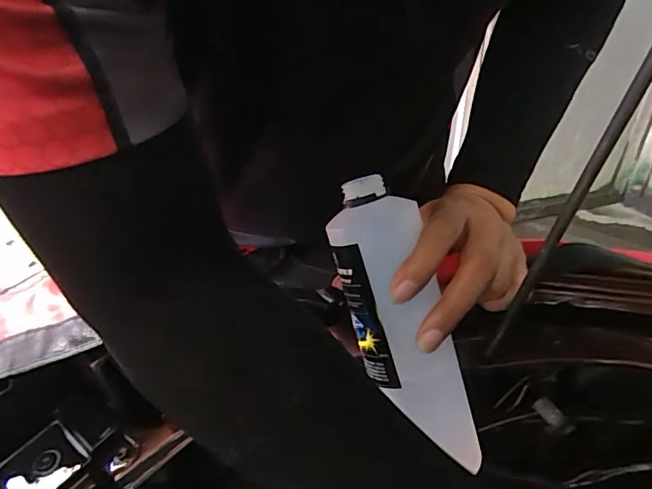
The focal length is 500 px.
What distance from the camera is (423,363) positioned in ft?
1.067

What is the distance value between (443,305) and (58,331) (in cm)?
33.7

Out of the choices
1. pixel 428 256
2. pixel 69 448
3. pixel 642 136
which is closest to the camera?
pixel 428 256

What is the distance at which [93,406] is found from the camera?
464mm

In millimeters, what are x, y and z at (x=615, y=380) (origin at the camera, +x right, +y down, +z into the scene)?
(266, 125, 459)

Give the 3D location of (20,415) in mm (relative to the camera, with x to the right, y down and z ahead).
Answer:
(-271, 151, 445)

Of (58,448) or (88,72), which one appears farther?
(58,448)

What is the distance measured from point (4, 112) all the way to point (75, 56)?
0.107ft

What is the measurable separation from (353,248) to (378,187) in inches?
1.70

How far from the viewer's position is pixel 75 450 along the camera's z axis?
0.446 meters

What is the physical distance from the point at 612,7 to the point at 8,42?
42.9cm

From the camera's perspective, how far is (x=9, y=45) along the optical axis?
0.166m

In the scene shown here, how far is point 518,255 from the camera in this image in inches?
13.53

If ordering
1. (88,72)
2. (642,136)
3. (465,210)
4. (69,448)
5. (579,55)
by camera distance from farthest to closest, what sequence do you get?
1. (642,136)
2. (69,448)
3. (579,55)
4. (465,210)
5. (88,72)

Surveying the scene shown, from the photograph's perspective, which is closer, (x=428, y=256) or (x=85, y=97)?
(x=85, y=97)

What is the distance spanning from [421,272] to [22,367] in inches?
13.64

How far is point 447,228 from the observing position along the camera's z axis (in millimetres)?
304

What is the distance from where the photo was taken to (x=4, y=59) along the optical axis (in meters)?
0.168

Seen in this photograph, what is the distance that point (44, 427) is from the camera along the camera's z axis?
454mm

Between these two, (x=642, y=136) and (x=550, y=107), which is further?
(x=642, y=136)

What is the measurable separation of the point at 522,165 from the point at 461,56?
5.18 inches

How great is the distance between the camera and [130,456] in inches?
17.31

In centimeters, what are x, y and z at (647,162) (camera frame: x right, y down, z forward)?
(110.1, -28.1, 170.2)
